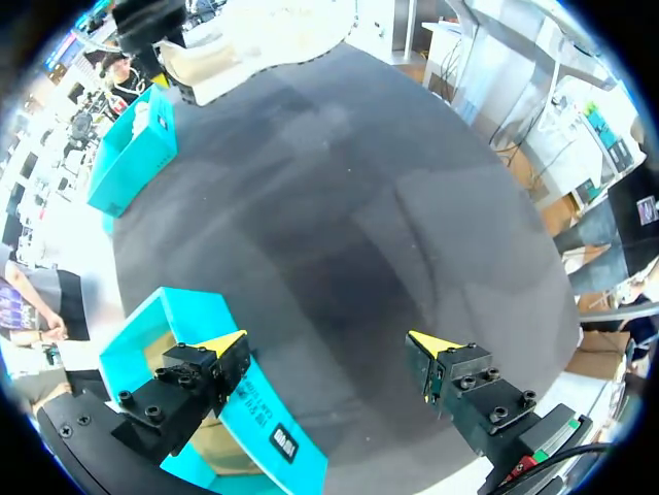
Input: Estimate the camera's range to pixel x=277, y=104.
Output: The depth is 43.2 cm.
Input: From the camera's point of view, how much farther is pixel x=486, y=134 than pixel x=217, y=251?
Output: 23.2 cm farther.
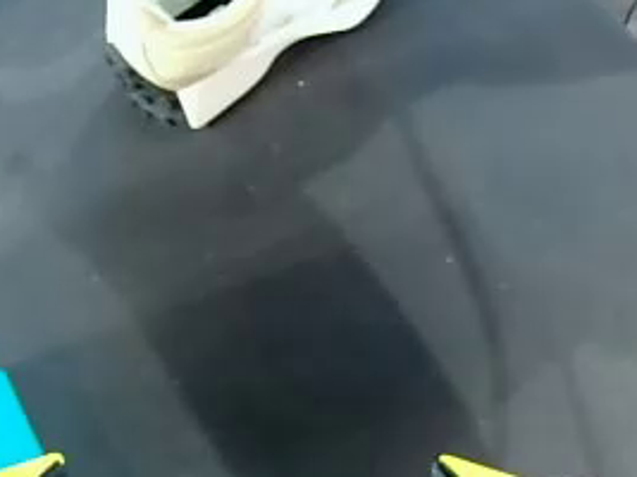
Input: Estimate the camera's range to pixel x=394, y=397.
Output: The depth is 31.8 cm.
